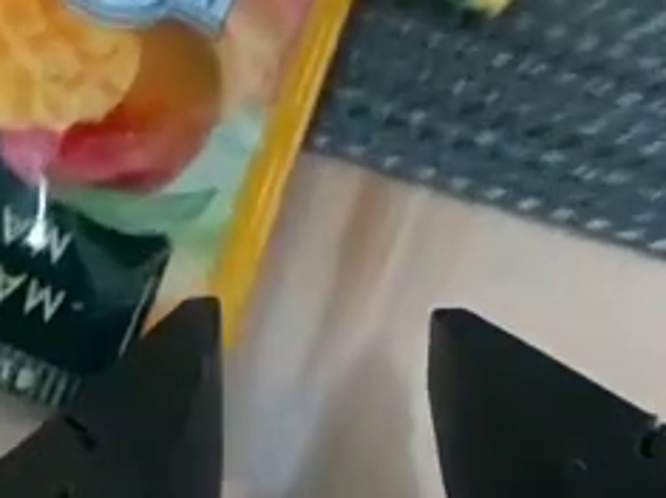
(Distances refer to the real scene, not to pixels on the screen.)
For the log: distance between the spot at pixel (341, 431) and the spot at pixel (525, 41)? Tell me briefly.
Just about 0.065 m.
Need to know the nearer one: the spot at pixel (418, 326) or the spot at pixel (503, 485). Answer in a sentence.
It's the spot at pixel (503, 485).
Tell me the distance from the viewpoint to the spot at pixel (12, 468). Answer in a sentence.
The depth is 0.066 m.
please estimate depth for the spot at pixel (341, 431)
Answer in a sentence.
It's 0.118 m away.
